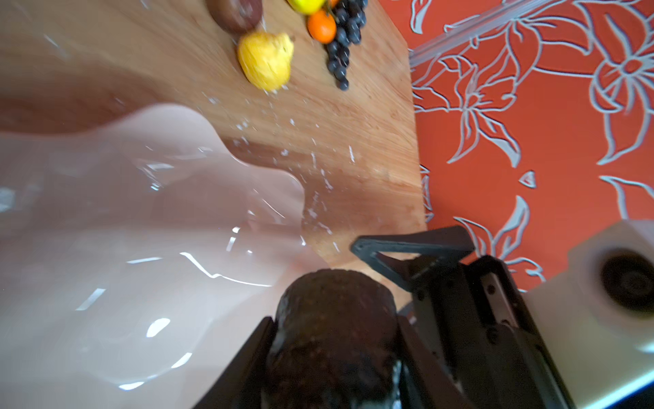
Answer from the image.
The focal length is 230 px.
Under 7.9 cm from the camera, the spot at pixel (63, 260)? Format: JSON
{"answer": false}
Under 12 cm from the camera, the spot at pixel (224, 192)? Format: JSON
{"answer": false}
Under 50 cm from the camera, the spot at pixel (268, 186)? Format: JSON
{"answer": true}
Under 100 cm from the camera, the spot at pixel (361, 131)? Format: JSON
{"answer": true}
Under 9.9 cm from the camera, the spot at pixel (278, 292)? Format: JSON
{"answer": false}
Under 10 cm from the camera, the spot at pixel (202, 178)? Format: JSON
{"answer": false}
In this picture, how far from the camera is the spot at pixel (144, 266), in cm? No need to be exact. Format: JSON
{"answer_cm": 17}
